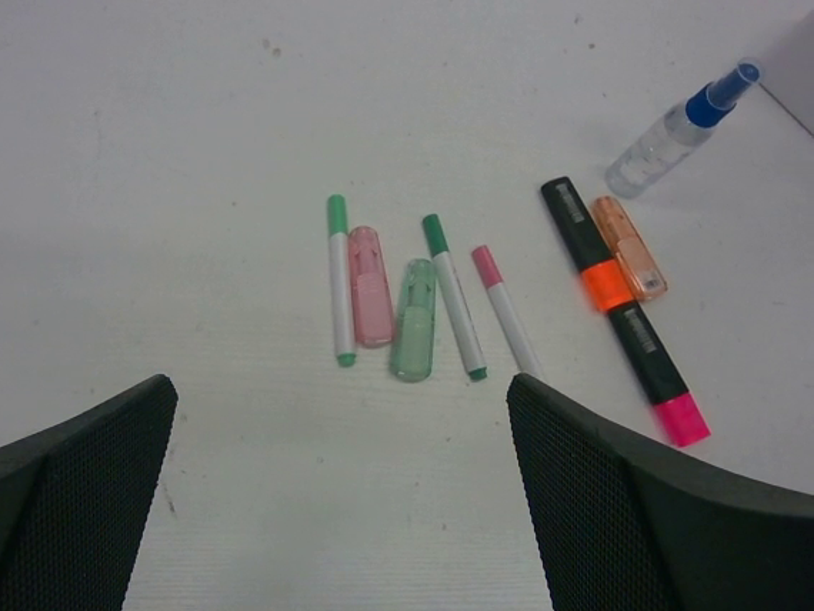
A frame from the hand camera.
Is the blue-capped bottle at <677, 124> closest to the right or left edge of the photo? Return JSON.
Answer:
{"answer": "right"}
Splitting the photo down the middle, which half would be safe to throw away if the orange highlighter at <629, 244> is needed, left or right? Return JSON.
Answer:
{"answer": "left"}
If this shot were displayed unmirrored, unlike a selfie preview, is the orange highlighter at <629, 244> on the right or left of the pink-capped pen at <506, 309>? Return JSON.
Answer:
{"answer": "right"}
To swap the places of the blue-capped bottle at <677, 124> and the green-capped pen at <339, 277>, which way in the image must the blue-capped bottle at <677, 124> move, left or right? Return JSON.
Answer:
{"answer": "left"}
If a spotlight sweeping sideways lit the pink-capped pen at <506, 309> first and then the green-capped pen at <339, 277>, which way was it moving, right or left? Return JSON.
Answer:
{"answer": "left"}
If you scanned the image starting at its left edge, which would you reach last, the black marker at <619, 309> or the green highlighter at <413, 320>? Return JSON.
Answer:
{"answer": "the black marker"}
